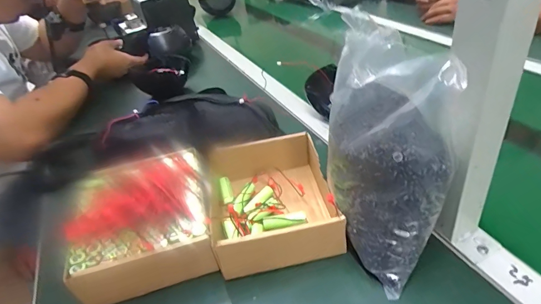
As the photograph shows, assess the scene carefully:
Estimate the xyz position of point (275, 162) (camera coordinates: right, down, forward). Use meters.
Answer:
(0.007, 0.014, 0.481)

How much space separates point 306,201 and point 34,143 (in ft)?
1.610

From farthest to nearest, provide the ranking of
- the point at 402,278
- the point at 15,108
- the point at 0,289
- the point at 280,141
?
the point at 0,289 > the point at 15,108 > the point at 280,141 > the point at 402,278

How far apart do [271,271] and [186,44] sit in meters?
0.702

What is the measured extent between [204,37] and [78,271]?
2.745 feet

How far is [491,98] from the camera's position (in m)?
0.272

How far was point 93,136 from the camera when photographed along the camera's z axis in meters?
0.578

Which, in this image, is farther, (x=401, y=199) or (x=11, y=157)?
(x=11, y=157)

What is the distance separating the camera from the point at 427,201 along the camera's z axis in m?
0.297

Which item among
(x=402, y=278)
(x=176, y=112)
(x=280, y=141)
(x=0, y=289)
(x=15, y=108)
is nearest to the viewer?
(x=402, y=278)

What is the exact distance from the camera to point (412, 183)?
0.941 ft

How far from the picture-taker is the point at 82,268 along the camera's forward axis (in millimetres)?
339

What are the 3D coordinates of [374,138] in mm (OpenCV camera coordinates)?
(89, -12, 295)

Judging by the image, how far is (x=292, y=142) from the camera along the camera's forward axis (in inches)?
18.40

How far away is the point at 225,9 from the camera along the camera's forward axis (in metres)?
1.270

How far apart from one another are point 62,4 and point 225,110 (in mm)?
669

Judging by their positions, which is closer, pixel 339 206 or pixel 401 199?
pixel 401 199

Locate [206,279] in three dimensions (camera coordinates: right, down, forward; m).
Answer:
(-0.065, 0.131, 0.371)

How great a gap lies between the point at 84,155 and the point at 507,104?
1.879 feet

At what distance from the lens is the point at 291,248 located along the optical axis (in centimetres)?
35.2

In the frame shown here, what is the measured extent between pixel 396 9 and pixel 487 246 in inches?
39.87

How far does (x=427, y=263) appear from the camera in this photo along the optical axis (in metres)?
0.353
